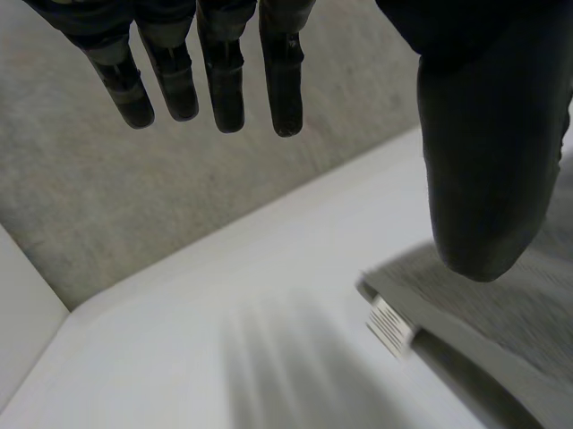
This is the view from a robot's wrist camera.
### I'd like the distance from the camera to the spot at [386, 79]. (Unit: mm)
733mm.

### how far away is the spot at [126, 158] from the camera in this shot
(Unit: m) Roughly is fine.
0.64m.

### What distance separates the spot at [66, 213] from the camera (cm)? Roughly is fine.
64cm.

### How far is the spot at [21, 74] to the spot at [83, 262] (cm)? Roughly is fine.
34cm.

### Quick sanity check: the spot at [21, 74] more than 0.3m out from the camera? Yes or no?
Yes.

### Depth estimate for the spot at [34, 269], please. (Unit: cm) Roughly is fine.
63cm.

